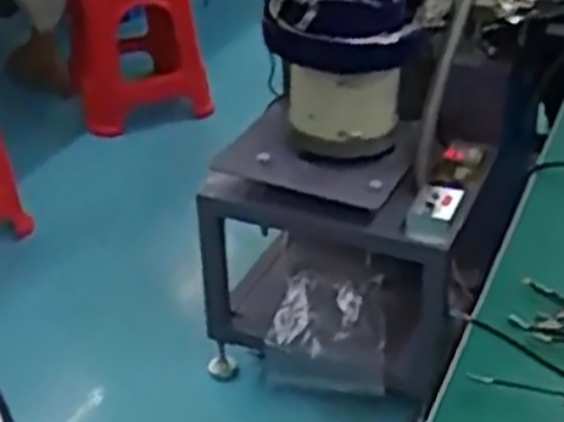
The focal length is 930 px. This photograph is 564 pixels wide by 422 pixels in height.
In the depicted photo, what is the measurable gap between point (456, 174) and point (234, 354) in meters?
0.592

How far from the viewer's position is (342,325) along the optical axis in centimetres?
187.6

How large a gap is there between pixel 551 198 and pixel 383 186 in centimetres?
40.9

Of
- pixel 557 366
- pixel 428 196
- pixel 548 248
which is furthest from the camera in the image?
pixel 428 196

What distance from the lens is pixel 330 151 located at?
162.8 cm

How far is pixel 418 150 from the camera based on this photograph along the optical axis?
161.4 cm

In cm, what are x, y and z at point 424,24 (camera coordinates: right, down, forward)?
(25.0, -32.8, 162.1)

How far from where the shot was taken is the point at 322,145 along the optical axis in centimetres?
160.5

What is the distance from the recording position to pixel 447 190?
154.1 centimetres

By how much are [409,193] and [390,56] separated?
0.892 feet

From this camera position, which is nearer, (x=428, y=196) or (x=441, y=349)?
(x=428, y=196)

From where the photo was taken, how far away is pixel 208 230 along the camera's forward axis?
171.2cm

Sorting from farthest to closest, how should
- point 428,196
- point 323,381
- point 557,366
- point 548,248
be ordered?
1. point 323,381
2. point 428,196
3. point 548,248
4. point 557,366

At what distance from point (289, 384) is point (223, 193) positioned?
15.65 inches

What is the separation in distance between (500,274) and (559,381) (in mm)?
624

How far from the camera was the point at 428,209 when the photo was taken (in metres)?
1.530

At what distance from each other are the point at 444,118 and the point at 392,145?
0.289 m

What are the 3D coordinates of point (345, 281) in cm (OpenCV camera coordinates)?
(12.8, 14.2, 187.3)

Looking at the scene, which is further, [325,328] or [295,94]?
[325,328]

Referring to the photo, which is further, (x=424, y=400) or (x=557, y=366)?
(x=424, y=400)

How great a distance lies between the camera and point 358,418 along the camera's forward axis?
1.777 metres

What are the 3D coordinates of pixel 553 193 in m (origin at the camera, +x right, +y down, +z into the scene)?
(0.376, -0.023, 1.270)

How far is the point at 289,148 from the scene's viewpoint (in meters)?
1.657
